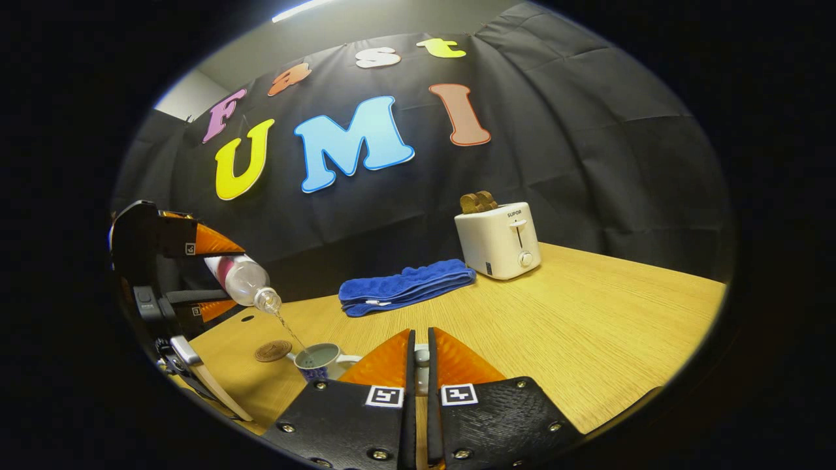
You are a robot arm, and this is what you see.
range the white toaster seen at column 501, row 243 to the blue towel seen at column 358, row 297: 34.5 cm.
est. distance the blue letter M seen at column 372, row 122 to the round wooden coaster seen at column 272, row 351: 76.0 cm.
